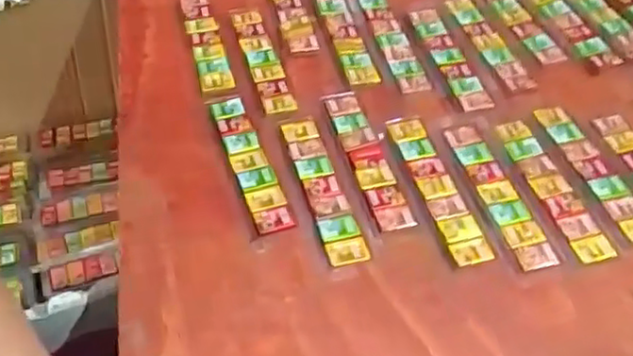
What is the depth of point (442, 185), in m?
0.453
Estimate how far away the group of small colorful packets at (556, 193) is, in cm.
45.7
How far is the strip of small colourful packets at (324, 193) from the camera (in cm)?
45.3
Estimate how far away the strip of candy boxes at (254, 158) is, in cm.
46.7
